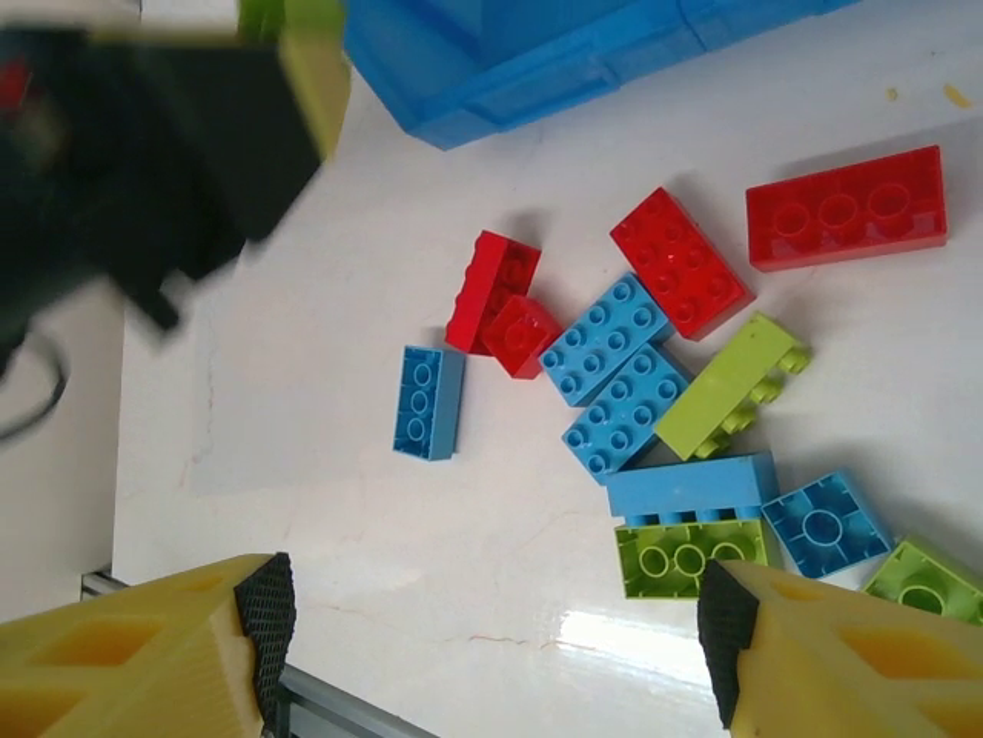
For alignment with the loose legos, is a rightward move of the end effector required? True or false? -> true
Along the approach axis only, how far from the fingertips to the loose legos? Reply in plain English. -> 16.9 centimetres from the fingertips.
